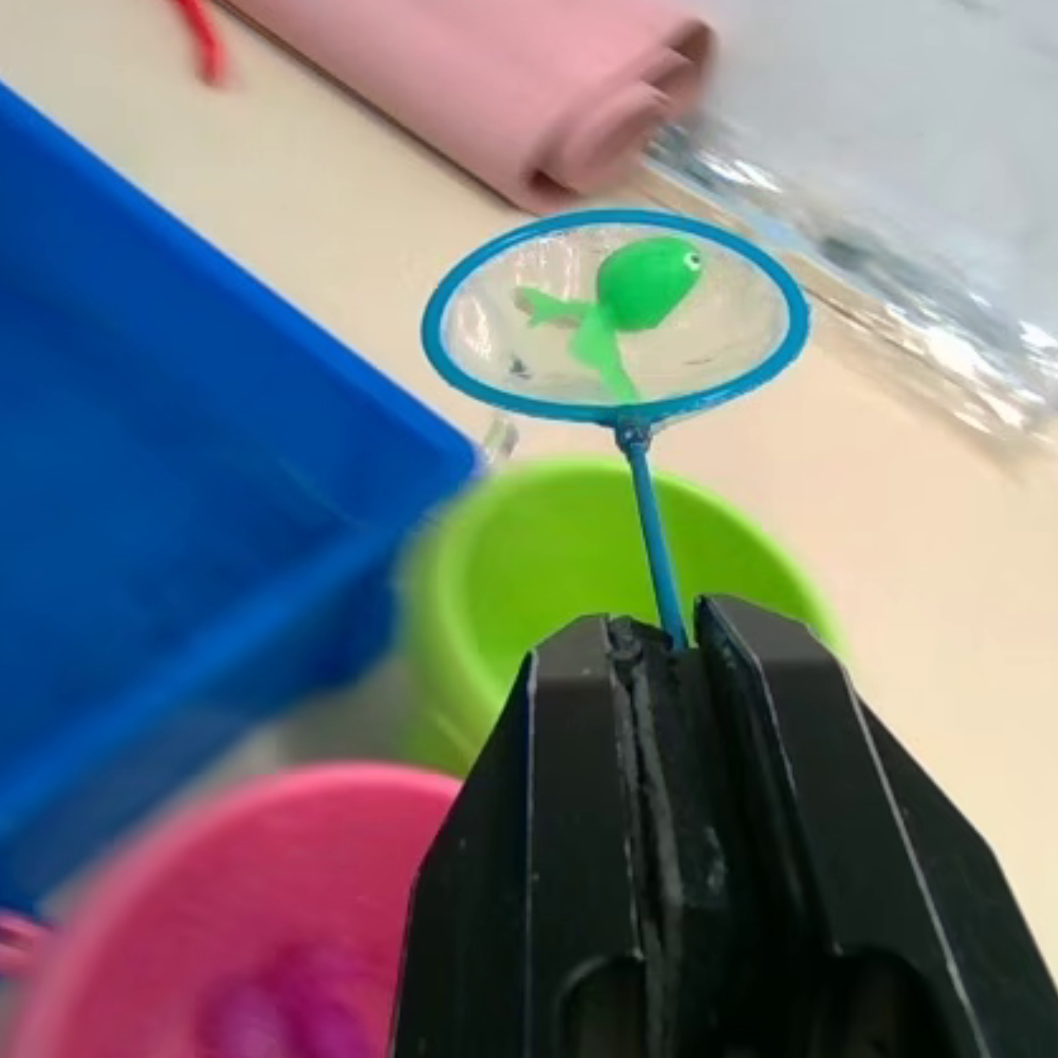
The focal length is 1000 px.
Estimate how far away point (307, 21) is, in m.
0.517
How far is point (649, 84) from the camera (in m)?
0.556
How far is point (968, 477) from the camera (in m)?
0.512
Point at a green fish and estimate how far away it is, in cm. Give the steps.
Position in the image: (641, 282)
Edges: (572, 350), (668, 236)
Size in pixels = sqrt((668 - 572)^2 + (350 - 236)^2) = 149 px
True size: about 3.1 cm
Distance = focal length * true size / size in pixels = 1000 * 3.1 / 149 = 20.8 cm
